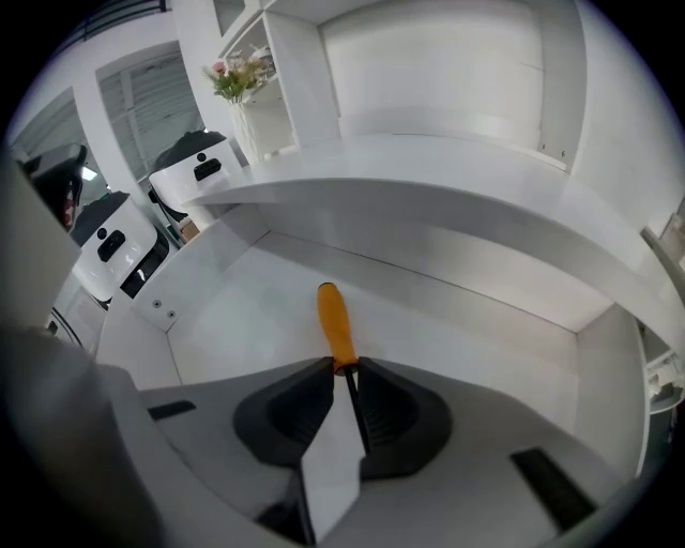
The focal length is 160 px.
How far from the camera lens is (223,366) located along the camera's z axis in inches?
5.90

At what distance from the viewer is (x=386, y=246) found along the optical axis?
7.30 inches

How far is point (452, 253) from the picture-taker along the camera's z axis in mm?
141

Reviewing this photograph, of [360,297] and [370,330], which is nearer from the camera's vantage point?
[370,330]

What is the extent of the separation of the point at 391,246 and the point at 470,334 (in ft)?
0.411

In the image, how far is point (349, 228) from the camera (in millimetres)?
198

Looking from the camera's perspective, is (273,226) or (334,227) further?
(273,226)

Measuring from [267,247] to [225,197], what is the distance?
14.2 centimetres

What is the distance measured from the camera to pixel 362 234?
0.633ft

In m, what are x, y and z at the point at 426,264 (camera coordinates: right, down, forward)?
(0.093, -0.013, 0.171)

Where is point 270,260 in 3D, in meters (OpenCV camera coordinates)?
(-0.123, -0.027, 0.254)

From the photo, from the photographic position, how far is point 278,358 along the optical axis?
0.495ft

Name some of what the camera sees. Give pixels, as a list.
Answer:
- orange handle (334, 321)

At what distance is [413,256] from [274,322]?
17.8 cm

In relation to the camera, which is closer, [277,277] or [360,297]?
[360,297]

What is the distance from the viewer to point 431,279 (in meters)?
0.178

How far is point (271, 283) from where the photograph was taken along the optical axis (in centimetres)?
22.1

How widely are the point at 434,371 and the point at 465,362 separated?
0.031 meters
